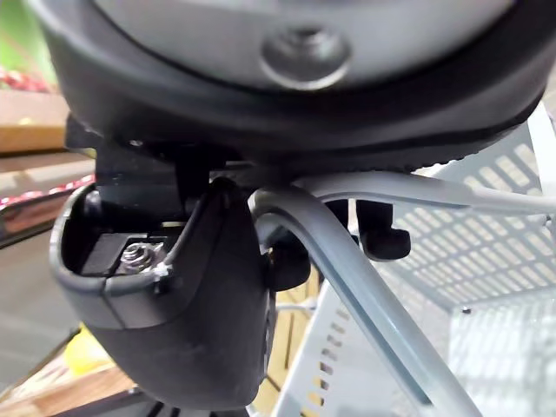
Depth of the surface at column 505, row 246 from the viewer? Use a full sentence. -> Seen from the camera, the surface at column 505, row 246 lies at a depth of 0.273 meters.
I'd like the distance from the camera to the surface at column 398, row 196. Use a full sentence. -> The camera sees the surface at column 398, row 196 at a depth of 0.091 meters.
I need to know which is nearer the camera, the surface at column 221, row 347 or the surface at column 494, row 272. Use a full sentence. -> Comparing the surface at column 221, row 347 with the surface at column 494, row 272, the nearer to the camera is the surface at column 221, row 347.
